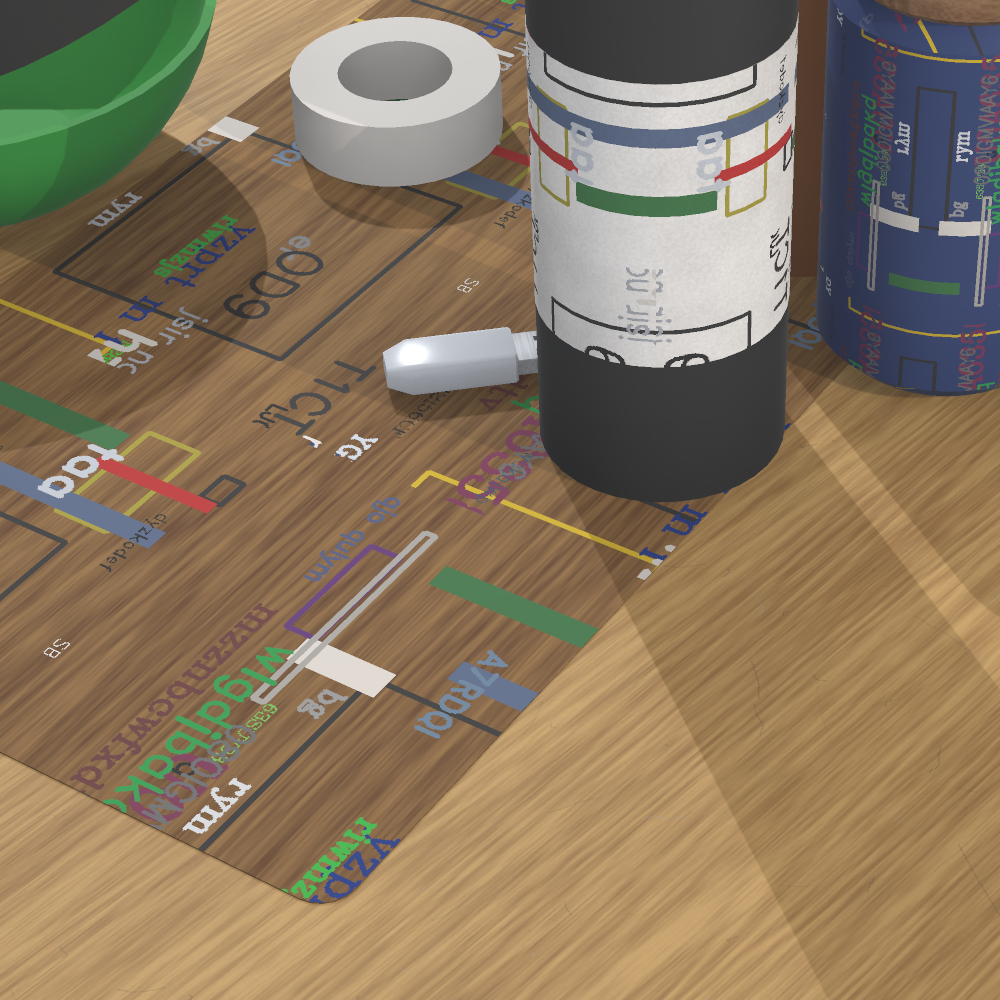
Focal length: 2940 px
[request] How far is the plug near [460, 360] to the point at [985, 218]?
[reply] It's about 13.4 cm.
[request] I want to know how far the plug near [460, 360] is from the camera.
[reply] The plug near [460, 360] sits about 72.8 cm away.
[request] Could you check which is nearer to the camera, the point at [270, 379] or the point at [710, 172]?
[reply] The point at [710, 172] is the nearer one.
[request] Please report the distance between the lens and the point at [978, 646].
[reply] Approximately 65.4 cm.
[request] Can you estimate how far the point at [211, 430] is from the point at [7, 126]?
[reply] Best guess: 15.3 cm.
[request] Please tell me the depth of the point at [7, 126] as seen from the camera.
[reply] 82.9 cm from the camera.
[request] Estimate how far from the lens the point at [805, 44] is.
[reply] 72.1 cm.
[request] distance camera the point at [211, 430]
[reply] I'd say 72.4 cm.
